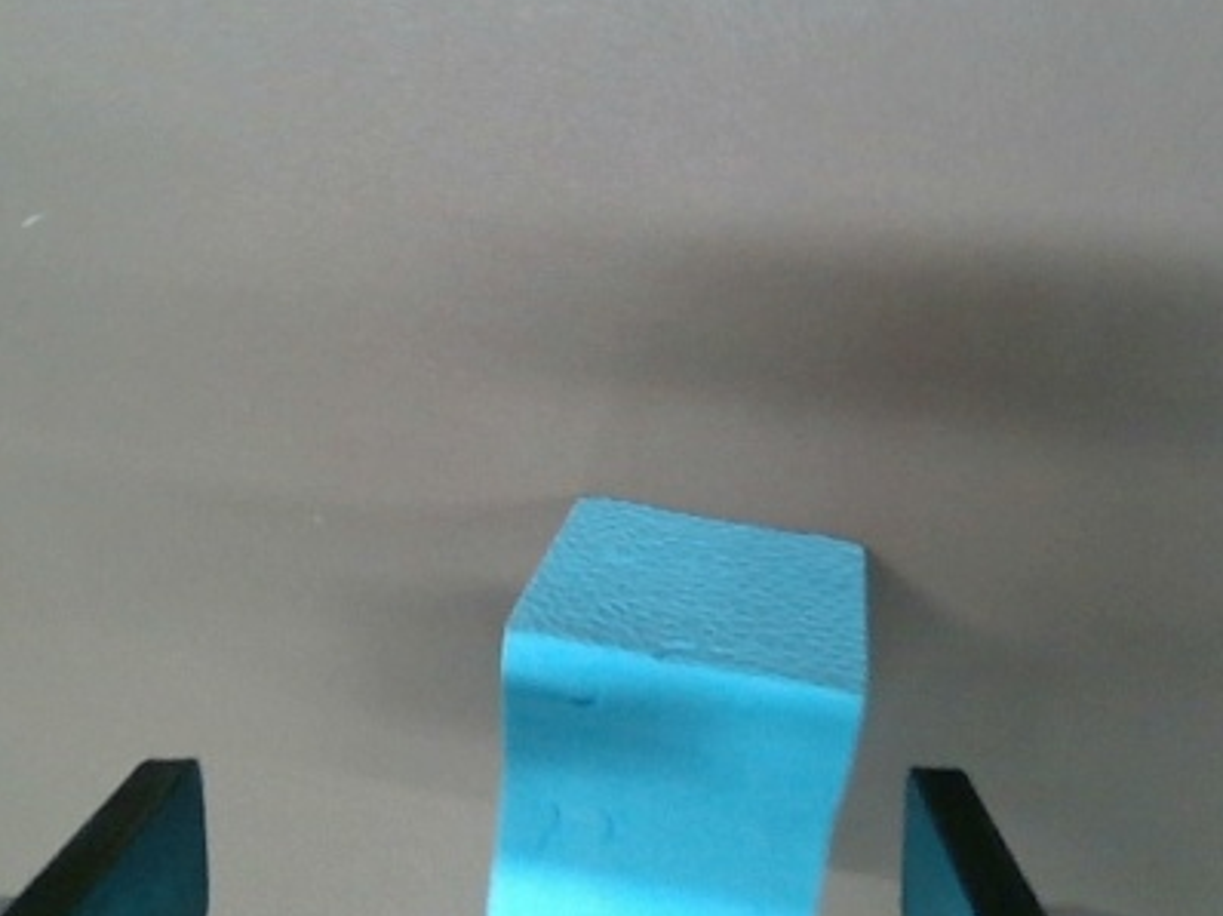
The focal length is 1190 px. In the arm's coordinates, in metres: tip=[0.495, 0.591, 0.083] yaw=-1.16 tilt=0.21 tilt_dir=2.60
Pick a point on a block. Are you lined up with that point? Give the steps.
Block: pixel (686, 650)
Spot straight below the gripper: (610, 677)
Error right in the picture ≈ 0.012 m
Error up in the picture ≈ 0.002 m
Picture right, in the arm's axes = (cos(yaw), sin(yaw)) = (cos(-1.16), sin(-1.16)) = (0.399, -0.917)
Picture up, in the arm's axes = (-sin(yaw), cos(yaw)) = (0.917, 0.399)
Move = error right * picture right + error up * picture up = 0.012 * (0.399, -0.917) + 0.002 * (0.917, 0.399) = (0.007, -0.010) m
Goal = tip + move = (0.495, 0.591) + (0.007, -0.010) = (0.502, 0.581) m
Length of the move = sqrt(0.007^2 + (-0.010)^2) = 0.012 m
Lined up (within 0.02 m)? 0.012 < 0.02, so yes
